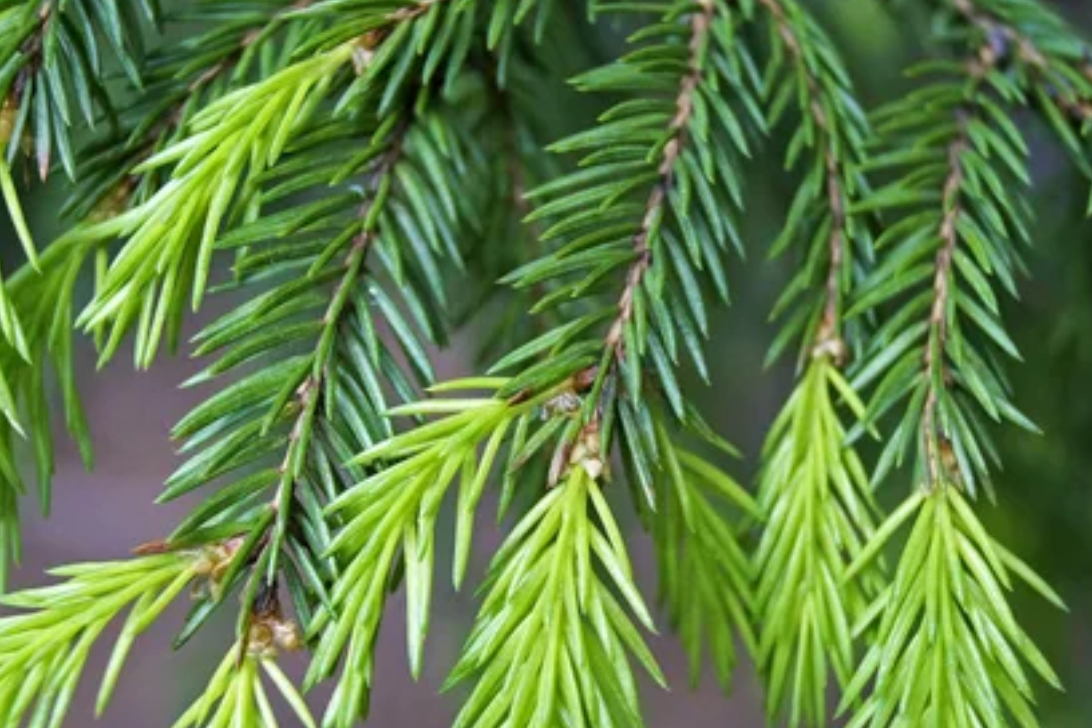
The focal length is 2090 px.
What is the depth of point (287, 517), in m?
0.220
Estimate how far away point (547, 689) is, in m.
0.211
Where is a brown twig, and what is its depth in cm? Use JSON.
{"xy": [943, 266], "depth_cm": 23.6}
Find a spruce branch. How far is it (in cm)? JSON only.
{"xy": [327, 333], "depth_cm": 22.6}
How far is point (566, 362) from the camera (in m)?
0.222
